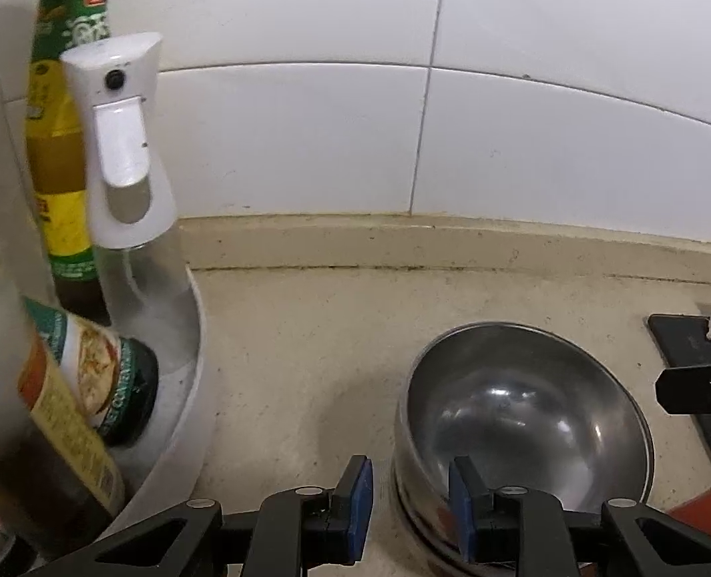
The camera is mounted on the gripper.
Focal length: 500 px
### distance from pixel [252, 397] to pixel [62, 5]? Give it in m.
0.270 meters

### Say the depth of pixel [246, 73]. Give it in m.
0.317 meters

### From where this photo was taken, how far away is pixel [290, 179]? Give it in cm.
37.4 centimeters

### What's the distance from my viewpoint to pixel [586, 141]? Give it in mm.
355 millimeters

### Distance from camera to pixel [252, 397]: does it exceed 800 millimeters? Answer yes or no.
no

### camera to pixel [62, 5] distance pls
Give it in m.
0.211 meters

